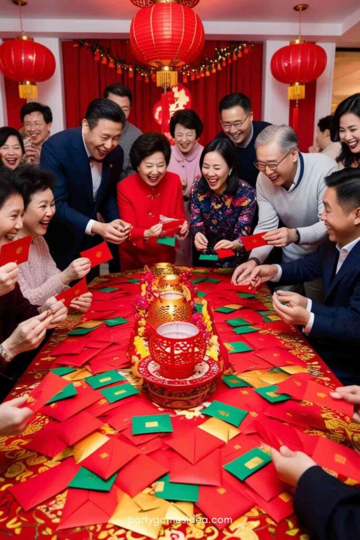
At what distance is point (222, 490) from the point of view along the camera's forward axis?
2.54ft

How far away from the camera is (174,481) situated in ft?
2.59

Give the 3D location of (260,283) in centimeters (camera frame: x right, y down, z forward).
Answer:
(34, 6, 189)

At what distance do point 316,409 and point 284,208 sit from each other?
153 centimetres

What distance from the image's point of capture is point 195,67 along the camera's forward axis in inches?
211

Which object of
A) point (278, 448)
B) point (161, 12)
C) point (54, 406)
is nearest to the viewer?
point (278, 448)

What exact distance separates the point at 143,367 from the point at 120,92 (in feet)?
8.36

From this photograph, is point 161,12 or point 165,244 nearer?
point 165,244

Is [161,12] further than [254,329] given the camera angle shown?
Yes

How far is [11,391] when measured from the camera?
3.65ft

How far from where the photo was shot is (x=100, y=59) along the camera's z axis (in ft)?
17.4

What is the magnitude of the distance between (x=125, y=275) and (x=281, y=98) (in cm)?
420

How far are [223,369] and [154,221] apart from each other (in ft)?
5.03

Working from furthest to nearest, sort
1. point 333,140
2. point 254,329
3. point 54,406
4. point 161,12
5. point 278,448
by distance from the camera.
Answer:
1. point 161,12
2. point 333,140
3. point 254,329
4. point 54,406
5. point 278,448

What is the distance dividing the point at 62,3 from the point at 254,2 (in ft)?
6.21

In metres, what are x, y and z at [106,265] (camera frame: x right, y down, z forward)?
(-0.98, -0.06, 5.84)

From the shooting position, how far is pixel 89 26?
191 inches

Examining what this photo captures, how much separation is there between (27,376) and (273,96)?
17.0ft

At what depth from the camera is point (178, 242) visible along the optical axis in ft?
10.2

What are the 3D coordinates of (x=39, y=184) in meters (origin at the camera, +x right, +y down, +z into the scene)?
(-0.59, -0.36, 1.85)

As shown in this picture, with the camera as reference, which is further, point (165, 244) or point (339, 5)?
point (339, 5)

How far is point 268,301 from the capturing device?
1.79 meters

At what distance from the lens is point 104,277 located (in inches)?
87.6
